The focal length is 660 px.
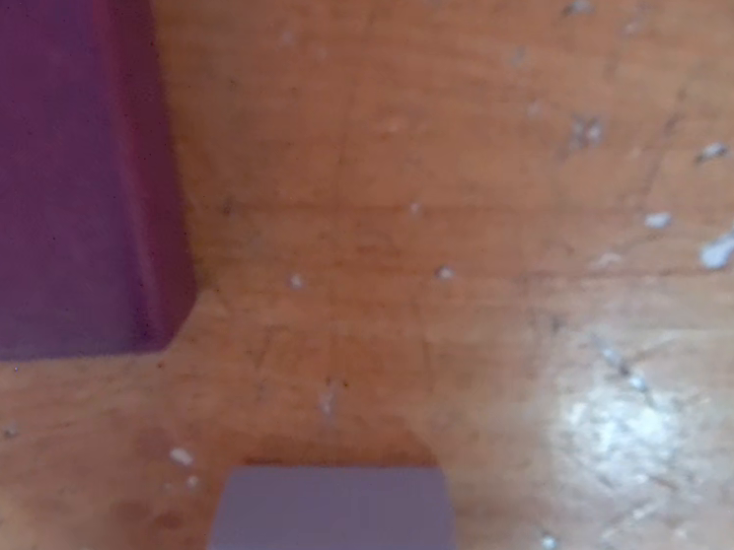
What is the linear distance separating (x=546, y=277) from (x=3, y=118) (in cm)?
6.0

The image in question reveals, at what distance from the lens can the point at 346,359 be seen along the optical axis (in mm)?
83

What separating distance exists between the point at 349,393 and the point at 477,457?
19 mm

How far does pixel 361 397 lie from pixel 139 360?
0.03m

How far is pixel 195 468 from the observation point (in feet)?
0.29

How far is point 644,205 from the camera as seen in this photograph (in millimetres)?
76

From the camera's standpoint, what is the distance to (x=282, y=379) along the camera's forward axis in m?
0.08

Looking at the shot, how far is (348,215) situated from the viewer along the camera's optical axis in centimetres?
7.7

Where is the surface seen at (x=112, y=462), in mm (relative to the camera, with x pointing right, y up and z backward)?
(-34, -24, -88)

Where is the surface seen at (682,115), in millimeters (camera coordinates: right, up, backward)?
(34, 16, -73)

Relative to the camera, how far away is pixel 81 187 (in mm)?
62

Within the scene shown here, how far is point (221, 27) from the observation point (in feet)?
0.23

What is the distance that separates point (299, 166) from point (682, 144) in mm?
42

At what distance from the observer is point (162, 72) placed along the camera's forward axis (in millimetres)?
71

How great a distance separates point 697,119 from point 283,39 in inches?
1.78

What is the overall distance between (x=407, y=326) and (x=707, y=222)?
3.6cm

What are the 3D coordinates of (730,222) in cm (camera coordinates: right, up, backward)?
(4.1, 0.6, -7.7)

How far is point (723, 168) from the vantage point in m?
0.07
